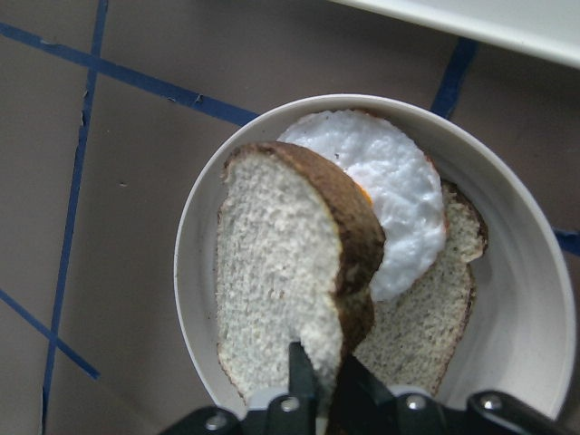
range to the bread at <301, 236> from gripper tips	57 mm
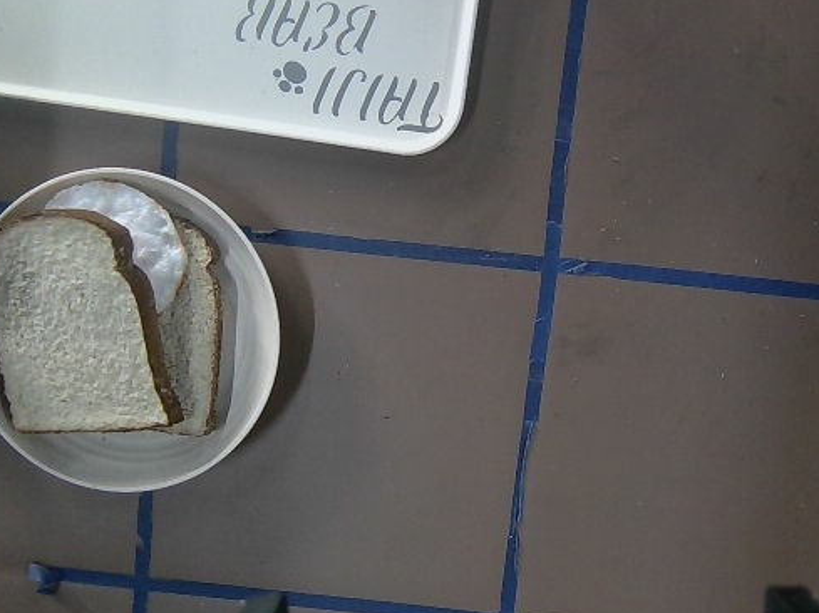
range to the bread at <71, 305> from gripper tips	389 mm
